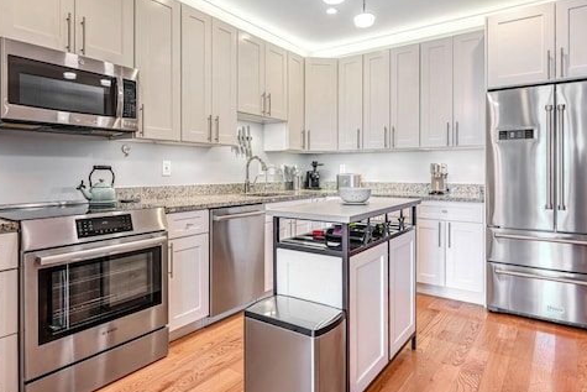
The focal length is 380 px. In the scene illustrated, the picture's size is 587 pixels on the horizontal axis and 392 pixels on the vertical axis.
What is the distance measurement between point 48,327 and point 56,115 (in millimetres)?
1109

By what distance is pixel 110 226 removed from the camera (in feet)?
6.68

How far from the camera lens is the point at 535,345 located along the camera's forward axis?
2.61 metres

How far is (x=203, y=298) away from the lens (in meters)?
2.71

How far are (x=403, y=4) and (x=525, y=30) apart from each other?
3.41 feet

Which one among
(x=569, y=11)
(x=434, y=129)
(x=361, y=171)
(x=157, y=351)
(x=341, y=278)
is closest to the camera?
(x=341, y=278)

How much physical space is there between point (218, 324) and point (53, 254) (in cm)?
144

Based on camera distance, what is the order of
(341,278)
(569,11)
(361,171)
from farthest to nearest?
(361,171)
(569,11)
(341,278)

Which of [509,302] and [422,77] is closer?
[509,302]

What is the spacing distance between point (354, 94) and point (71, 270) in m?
3.29

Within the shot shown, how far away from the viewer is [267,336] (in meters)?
1.55

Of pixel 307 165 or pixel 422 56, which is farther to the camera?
pixel 307 165

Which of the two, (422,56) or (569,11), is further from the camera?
(422,56)

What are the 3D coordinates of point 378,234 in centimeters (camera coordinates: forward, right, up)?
(208, 46, -21)

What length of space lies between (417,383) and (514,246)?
5.29ft

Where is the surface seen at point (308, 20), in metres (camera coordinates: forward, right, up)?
(3.83, 0.15, 1.79)

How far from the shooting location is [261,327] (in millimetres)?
1569

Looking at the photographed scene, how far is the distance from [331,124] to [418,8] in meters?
1.41

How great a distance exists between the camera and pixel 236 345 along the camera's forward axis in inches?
101

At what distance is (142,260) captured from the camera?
7.32ft

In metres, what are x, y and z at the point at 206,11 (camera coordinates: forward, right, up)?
(3.42, -0.80, 1.69)

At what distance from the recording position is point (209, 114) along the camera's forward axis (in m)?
3.10

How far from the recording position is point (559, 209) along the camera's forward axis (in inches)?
115
